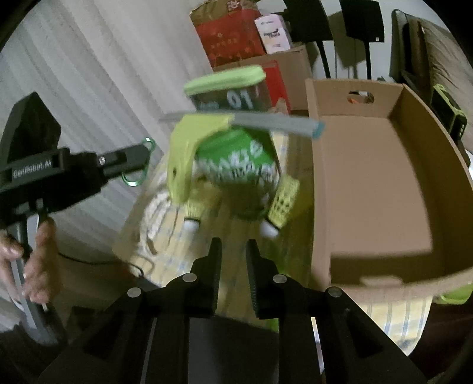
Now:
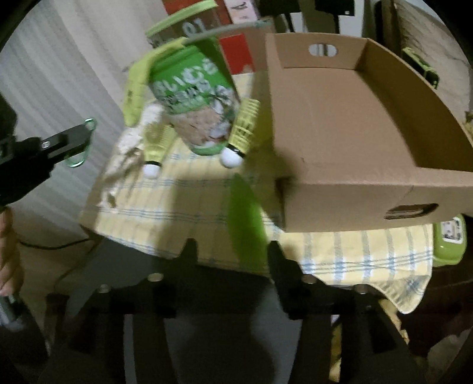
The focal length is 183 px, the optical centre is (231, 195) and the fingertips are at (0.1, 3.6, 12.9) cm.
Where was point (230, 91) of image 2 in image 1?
[272, 167]
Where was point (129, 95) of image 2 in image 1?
[175, 172]
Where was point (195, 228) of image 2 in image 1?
[232, 289]
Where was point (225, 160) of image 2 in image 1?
[263, 232]
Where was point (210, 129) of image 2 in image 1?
[251, 202]
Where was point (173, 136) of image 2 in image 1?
[213, 195]
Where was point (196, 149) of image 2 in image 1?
[235, 212]
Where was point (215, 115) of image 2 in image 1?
[257, 191]
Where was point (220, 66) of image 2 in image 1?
[265, 145]
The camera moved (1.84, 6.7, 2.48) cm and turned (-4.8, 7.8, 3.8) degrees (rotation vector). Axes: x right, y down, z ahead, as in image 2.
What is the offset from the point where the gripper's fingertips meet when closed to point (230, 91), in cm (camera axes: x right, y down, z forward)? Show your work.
Same point in image 1: (272, 167)
Lens distortion: too large to triangulate
Estimated depth ≈ 18.4 cm
Right of the camera ≈ -0.2 cm
Down from the camera ≈ -11.9 cm
From the fingertips = (right, down, depth) − fingertips = (-0.2, -11.9, 18.4) − (0.1, 3.6, 12.9) = (-0.3, -15.5, 5.5) cm
Between the fingers? no
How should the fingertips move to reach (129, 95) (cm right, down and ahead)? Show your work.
Same point in image 1: (175, 172)
Lens distortion: too large to triangulate
Estimated depth ≈ 14.1 cm
Right of the camera ≈ -10.2 cm
Down from the camera ≈ -10.1 cm
From the fingertips = (right, down, depth) − fingertips = (-10.2, -10.1, 14.1) − (0.1, 3.6, 12.9) = (-10.3, -13.7, 1.2) cm
Between the fingers? no
